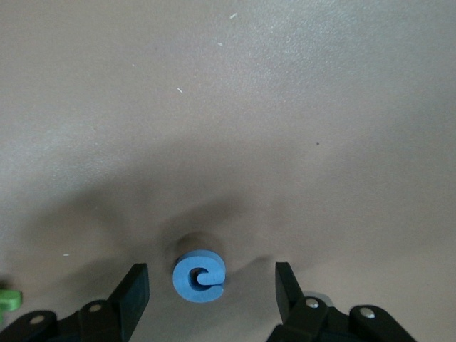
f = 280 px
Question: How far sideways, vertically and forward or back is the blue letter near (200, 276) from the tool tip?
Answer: 6 mm to the left, 2 mm down, 0 mm back.

